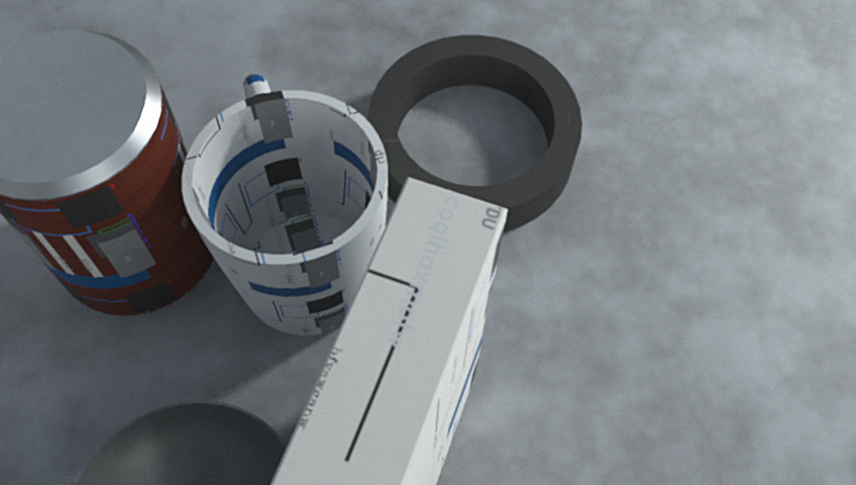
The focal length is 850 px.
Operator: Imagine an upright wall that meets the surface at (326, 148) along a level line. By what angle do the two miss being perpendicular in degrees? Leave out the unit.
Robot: 86
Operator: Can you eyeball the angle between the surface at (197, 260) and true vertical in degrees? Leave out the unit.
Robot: 0
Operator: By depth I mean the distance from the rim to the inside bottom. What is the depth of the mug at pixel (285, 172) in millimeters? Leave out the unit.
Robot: 82
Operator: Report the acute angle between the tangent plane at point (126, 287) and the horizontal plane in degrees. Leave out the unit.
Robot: 90
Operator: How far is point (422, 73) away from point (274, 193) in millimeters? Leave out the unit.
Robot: 98
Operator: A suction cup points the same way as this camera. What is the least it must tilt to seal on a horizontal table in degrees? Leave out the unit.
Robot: 28
